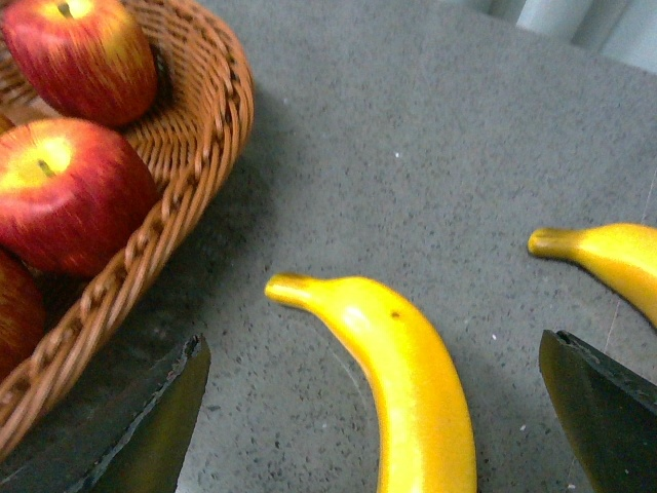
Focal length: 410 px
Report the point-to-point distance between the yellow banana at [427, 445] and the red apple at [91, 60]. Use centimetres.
approximately 26 cm
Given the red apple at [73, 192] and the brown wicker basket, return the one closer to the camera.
the red apple
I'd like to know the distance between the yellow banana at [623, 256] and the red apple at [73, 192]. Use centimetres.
approximately 27 cm
